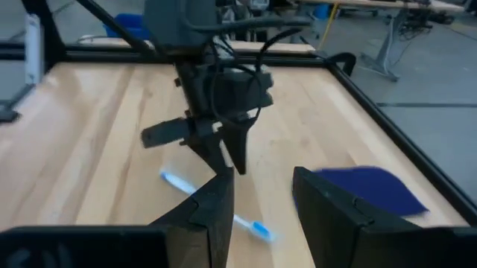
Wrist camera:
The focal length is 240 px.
How close are the fingertips to the toothbrush, distance-wise?
(A) 221 millimetres
(B) 120 millimetres
(C) 36 millimetres
(D) 66 millimetres
A
